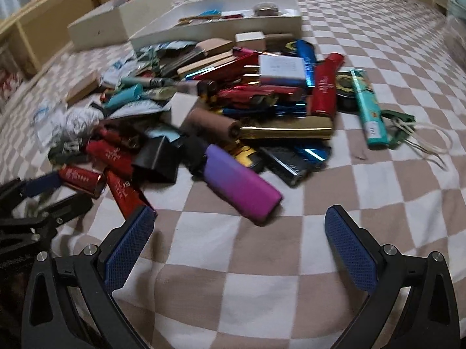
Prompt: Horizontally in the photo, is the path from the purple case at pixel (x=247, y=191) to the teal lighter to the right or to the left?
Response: Right

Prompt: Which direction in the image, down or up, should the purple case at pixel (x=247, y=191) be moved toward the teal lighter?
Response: Up

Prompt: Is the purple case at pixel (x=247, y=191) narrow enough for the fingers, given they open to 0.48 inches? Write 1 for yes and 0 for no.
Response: 0

